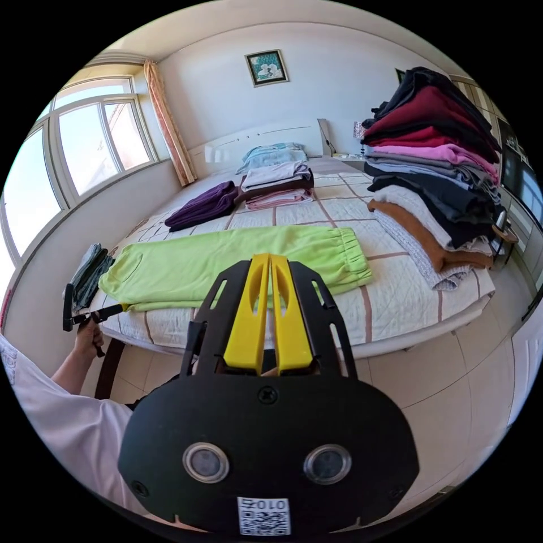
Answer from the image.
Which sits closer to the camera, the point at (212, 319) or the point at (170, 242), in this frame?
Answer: the point at (212, 319)
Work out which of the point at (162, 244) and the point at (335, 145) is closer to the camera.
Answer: the point at (162, 244)
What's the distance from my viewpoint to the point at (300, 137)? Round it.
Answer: roughly 161 centimetres
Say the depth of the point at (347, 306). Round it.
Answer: roughly 28 centimetres
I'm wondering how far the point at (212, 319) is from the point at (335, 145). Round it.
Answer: roughly 260 centimetres
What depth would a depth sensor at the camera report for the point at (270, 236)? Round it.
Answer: roughly 46 centimetres
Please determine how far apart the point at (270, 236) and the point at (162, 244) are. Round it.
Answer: roughly 46 centimetres
